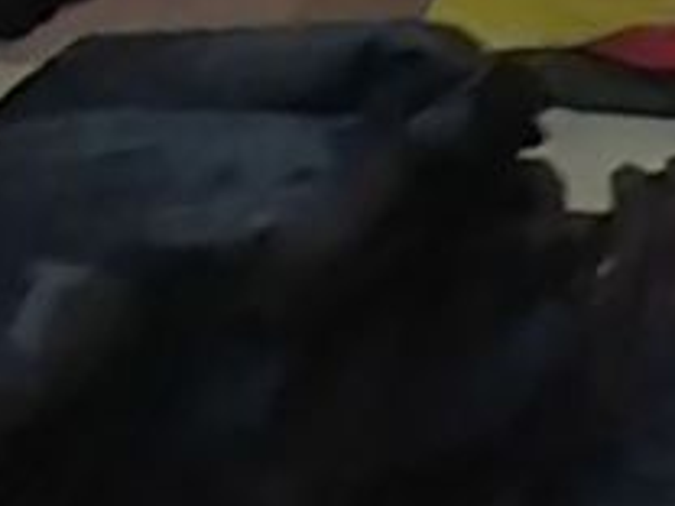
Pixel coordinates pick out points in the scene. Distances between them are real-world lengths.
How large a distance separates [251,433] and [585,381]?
0.692ft

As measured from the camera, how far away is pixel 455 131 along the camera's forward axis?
73.5 centimetres

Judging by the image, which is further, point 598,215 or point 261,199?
point 598,215

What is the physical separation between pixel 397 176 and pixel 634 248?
302 millimetres

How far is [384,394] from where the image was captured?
684mm

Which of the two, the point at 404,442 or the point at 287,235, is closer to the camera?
the point at 287,235

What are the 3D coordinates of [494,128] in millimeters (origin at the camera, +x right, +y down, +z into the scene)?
(67, -53, 798)

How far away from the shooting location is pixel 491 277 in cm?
74.8

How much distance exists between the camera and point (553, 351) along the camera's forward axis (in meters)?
0.767

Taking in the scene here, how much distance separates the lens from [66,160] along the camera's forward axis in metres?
0.724

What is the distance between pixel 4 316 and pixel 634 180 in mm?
543

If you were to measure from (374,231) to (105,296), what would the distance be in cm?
15.9

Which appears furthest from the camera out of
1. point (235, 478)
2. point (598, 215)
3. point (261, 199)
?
point (598, 215)

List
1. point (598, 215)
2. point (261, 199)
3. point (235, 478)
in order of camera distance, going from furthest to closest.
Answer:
point (598, 215), point (261, 199), point (235, 478)

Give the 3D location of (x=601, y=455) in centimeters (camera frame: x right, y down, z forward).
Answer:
(10.7, 8.2, 75.5)

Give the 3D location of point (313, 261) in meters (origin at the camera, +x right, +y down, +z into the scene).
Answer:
(-0.008, 0.003, 0.648)

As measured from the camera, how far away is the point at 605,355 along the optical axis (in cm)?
78.4

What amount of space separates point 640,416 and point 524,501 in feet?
0.209

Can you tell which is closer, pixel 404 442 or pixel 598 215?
pixel 404 442

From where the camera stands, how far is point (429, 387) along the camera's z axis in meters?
0.711

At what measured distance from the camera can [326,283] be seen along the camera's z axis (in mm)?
656

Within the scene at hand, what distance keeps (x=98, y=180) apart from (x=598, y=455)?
0.767 ft

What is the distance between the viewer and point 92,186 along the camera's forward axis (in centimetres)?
67.8
